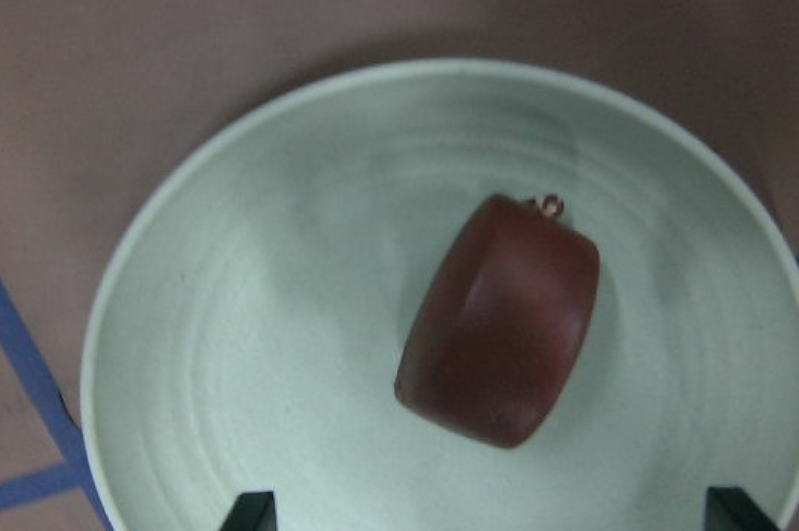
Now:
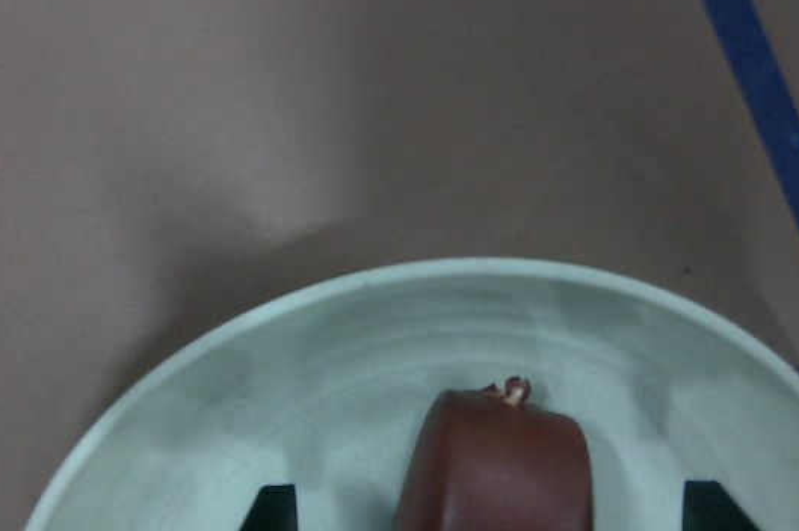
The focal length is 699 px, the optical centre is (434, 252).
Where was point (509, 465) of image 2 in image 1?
[535, 255]
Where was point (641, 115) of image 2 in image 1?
[713, 5]
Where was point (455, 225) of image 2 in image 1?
[533, 63]
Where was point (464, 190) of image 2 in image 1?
[549, 34]
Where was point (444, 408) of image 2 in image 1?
[490, 206]
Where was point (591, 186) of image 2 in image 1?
[655, 57]
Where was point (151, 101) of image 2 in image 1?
out of view
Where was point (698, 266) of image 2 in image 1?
[725, 150]
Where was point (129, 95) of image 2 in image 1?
out of view
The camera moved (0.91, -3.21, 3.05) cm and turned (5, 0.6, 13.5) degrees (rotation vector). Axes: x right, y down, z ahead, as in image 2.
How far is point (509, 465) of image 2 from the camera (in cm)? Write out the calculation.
In image 1: (535, 255)
Lens distortion: small
Corrected for the turn = (535, 255) rotated by (-5, -0.6, -13.5) degrees = (533, 293)
Parallax in y = 293 − 465 = -172 px
Pixels from centre = 293 − 252 = 41 px
Depth = (focal length × move down − pixels from centre × move ahead) / parallax = (699 × (-3.21) − 41 × 3.05) / (-172) = (-2243.79 − 125.05) / (-172) = -2368.84 / (-172) = 13.8 cm
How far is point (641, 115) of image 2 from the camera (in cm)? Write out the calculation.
In image 1: (713, 5)
Lens distortion: small
Corrected for the turn = (713, 5) rotated by (-5, -0.6, -13.5) degrees = (640, 17)
Parallax in y = 17 − 115 = -98 px
Pixels from centre = 17 − 252 = -235 px
Depth = (focal length × move down − pixels from centre × move ahead) / parallax = (699 × (-3.21) − (-235) × 3.05) / (-98) = (-2243.79 − (-716.75)) / (-98) = -1527.04 / (-98) = 15.6 cm
